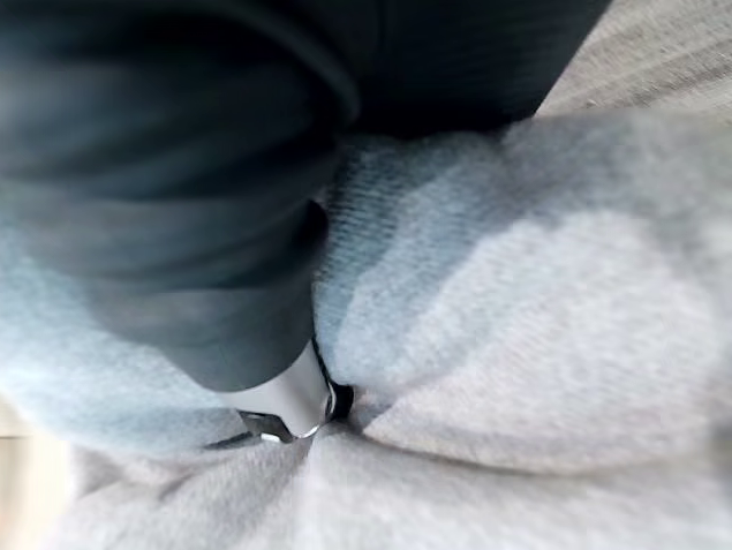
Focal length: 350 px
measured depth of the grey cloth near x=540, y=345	60 mm
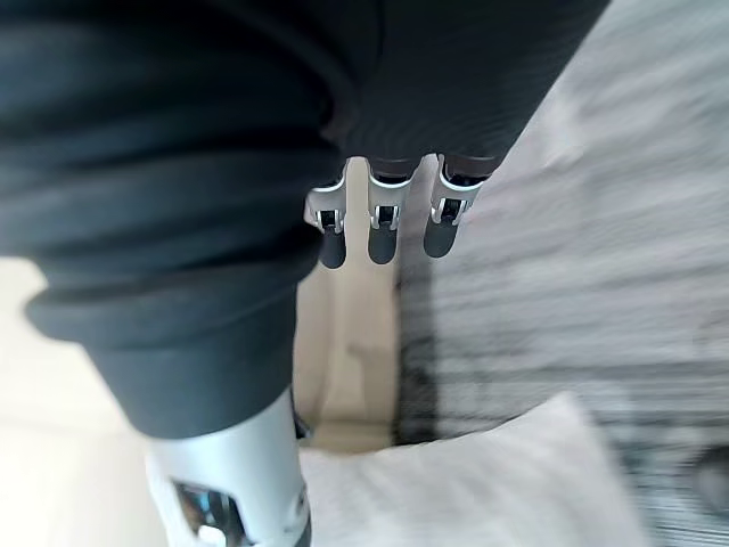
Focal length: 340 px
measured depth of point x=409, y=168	134 mm
